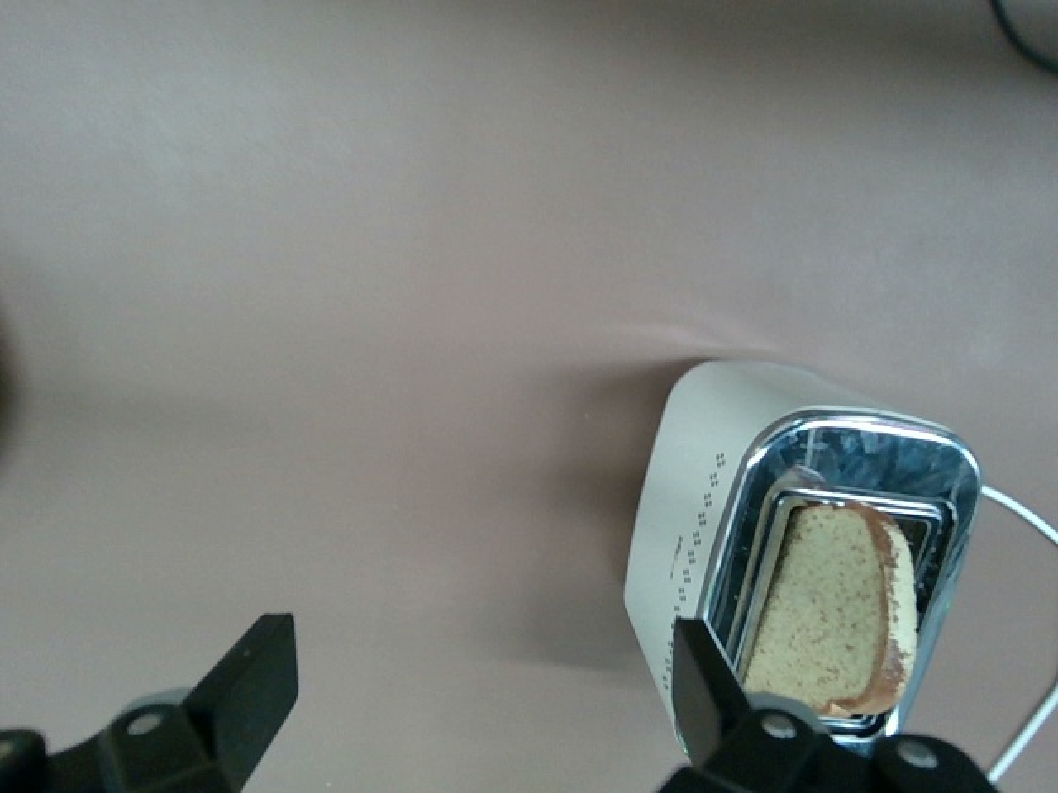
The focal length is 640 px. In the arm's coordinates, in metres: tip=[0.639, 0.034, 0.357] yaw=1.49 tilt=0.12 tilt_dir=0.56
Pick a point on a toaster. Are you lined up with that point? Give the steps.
Toaster: at (762, 441)
Where the gripper would land: (482, 381)
Offset right in the image ≈ 0.155 m
Offset up in the image ≈ -0.007 m
Image right, in the arm's axes = (cos(yaw), sin(yaw)) = (cos(1.49), sin(1.49)) = (0.081, 0.997)
Image up, in the arm's axes = (-sin(yaw), cos(yaw)) = (-0.997, 0.081)
Move = offset right × image right + offset up × image up = 0.155 × (0.081, 0.997) + (-0.007) × (-0.997, 0.081) = (0.020, 0.154) m
New position = tip + move = (0.639, 0.034) + (0.020, 0.154) = (0.659, 0.188) m
Distance to move = √(0.020² + 0.154²) = 0.155 m
Lined up (within 0.02 m)? 0.155 ≥ 0.02, so no
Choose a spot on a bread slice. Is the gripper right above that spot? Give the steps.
Bread slice: at (835, 643)
Where the gripper would land: (482, 381)
Offset right in the image ≈ 0.172 m
Offset up in the image ≈ -0.096 m
Image right, in the arm's axes = (cos(yaw), sin(yaw)) = (cos(1.49), sin(1.49)) = (0.081, 0.997)
Image up, in the arm's axes = (-sin(yaw), cos(yaw)) = (-0.997, 0.081)
Move = offset right × image right + offset up × image up = 0.172 × (0.081, 0.997) + (-0.096) × (-0.997, 0.081) = (0.110, 0.164) m
New position = tip + move = (0.639, 0.034) + (0.110, 0.164) = (0.749, 0.198) m
Distance to move = √(0.110² + 0.164²) = 0.197 m
Lined up (within 0.02 m)? 0.197 ≥ 0.02, so no
